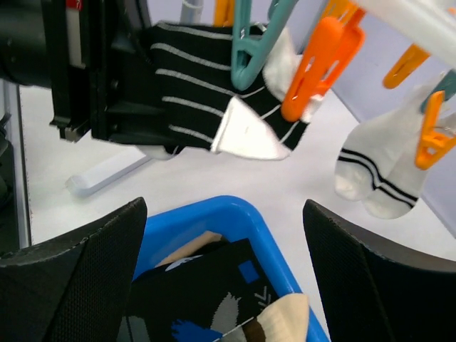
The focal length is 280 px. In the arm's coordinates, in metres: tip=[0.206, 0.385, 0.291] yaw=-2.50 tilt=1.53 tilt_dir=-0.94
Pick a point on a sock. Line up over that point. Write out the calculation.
Sock: pixel (396, 196)
Where the gripper would land: (187, 287)
Offset right in the picture ≈ 0.226 m
Offset up in the picture ≈ 0.098 m
Picture right, in the arm's axes = (cos(yaw), sin(yaw)) = (cos(-2.50), sin(-2.50)) = (-0.801, -0.598)
Picture up, in the arm's axes = (-sin(yaw), cos(yaw)) = (0.598, -0.801)
Move = offset right · picture right + offset up · picture up = 0.226 · (-0.801, -0.598) + 0.098 · (0.598, -0.801) = (-0.122, -0.214) m
Target = tip + move = (0.206, 0.385) + (-0.122, -0.214) = (0.084, 0.171) m
Distance to move = √((-0.122)² + (-0.214)²) = 0.246 m
Lined up already (within 0.02 m)? 0.246 ≥ 0.02, so no
